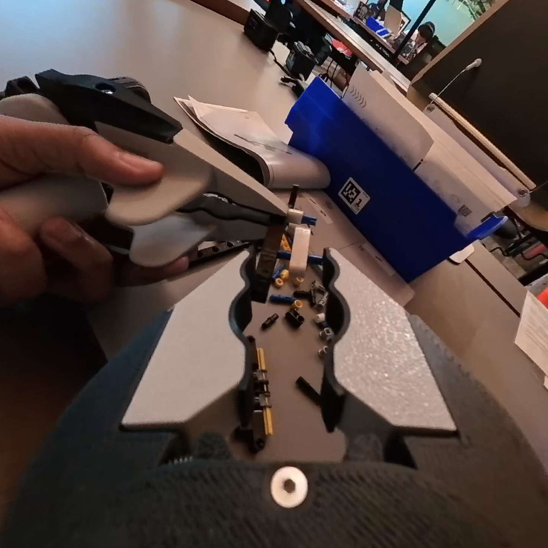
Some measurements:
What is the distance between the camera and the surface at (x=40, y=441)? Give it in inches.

5.6

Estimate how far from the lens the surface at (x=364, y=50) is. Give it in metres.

1.878

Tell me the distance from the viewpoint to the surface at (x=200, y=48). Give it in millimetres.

534

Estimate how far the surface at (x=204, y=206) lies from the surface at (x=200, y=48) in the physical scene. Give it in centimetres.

51.2

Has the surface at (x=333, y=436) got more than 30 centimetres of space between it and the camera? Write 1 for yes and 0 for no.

0

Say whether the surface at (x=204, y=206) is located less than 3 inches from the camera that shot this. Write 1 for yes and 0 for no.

0

